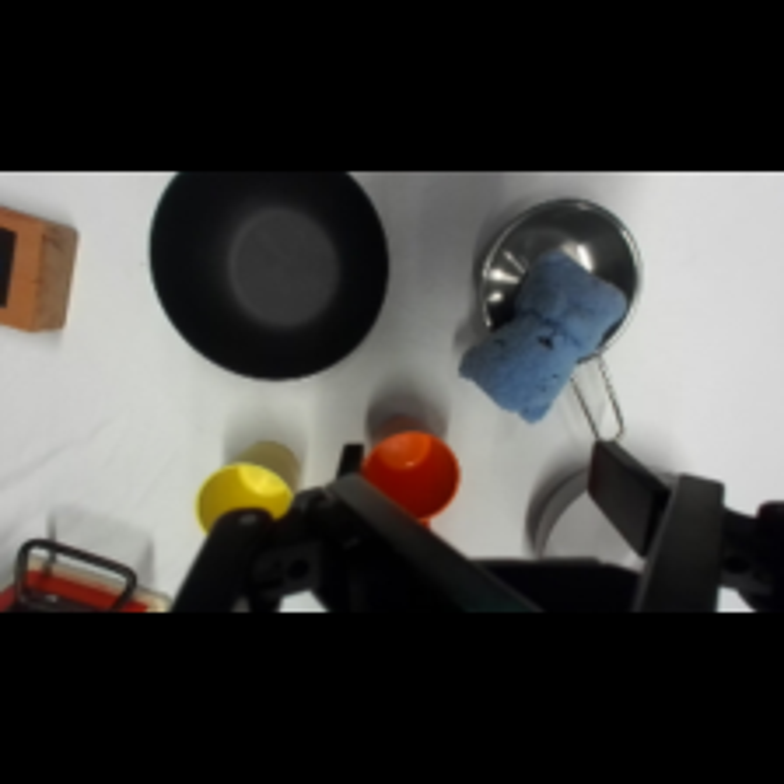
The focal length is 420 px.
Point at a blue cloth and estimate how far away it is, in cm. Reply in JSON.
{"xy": [565, 313], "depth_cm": 30.7}
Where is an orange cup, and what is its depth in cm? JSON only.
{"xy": [418, 470], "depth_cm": 41.3}
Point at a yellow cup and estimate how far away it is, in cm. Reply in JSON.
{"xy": [274, 474], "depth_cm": 33.5}
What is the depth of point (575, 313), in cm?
30.7
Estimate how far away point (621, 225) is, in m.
0.355
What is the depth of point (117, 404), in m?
0.392
